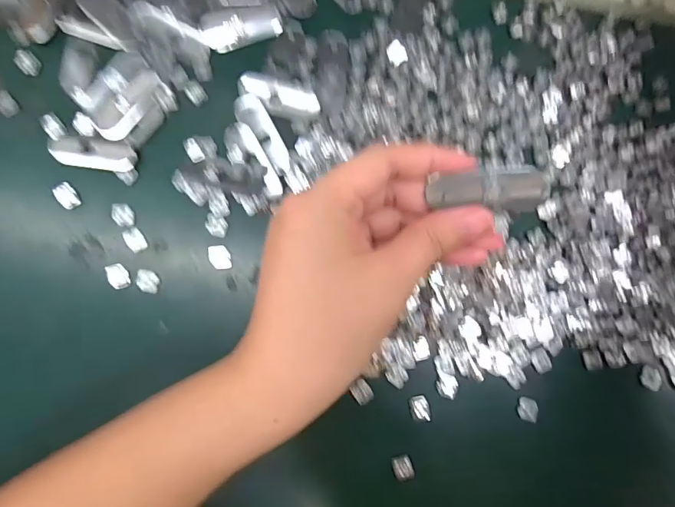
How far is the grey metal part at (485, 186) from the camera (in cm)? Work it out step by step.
Edge pixels: (425, 189), (547, 189)
Real size ≈ 5.2 cm
Size in pixels = 547 - 425 = 122 px
Focal length ≈ 460 px
Depth = focal length × real size / size in pixels = 460 × 5.2 / 122 = 19.6 cm
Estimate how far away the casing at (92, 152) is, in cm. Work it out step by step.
Edge pixels: (47, 147), (138, 160)
Real size ≈ 5.6 cm
Size in pixels = √((138 - 47)² + (160 - 147)²) = 92 px
Depth = focal length × real size / size in pixels = 460 × 5.6 / 92 = 28.0 cm
